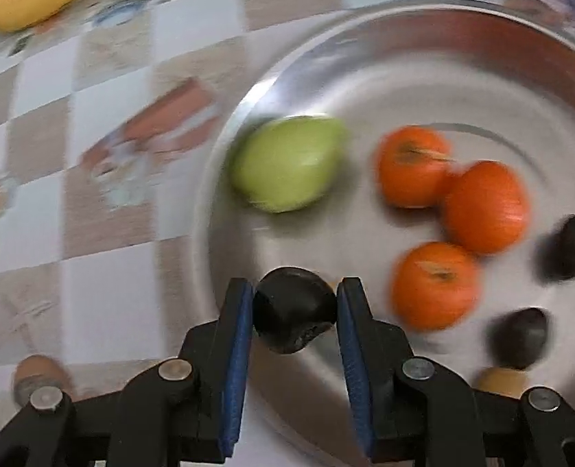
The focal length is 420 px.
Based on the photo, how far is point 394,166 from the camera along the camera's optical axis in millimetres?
173

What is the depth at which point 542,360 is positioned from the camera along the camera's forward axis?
16.0 centimetres

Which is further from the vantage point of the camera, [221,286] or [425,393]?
[221,286]

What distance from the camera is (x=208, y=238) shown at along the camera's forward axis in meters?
0.181

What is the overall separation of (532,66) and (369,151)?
104 mm

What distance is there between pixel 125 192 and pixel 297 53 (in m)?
0.125

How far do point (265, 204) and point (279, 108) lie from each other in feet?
0.172

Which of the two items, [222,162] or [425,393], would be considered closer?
[425,393]

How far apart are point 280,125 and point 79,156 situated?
0.146 m

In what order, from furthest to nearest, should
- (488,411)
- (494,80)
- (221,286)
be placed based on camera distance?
(494,80) → (221,286) → (488,411)

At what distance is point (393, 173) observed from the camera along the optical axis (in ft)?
0.570

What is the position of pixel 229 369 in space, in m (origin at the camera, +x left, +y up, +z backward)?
(0.012, -0.028, -0.083)

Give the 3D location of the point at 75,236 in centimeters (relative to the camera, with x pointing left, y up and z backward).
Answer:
(12.7, -0.4, -23.0)

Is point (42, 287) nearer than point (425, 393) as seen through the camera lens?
No

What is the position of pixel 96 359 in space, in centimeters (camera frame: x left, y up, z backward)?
(10.2, -7.1, -20.5)

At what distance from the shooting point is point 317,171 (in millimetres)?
182

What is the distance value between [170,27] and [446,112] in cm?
19.6

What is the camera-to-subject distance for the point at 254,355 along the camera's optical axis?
0.170m

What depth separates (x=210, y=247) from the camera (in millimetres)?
181

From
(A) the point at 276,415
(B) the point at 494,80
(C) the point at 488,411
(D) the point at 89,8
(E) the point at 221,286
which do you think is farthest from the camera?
(D) the point at 89,8

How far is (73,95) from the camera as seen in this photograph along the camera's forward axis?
0.264 meters

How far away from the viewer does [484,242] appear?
0.159 metres

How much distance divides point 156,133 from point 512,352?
0.723ft
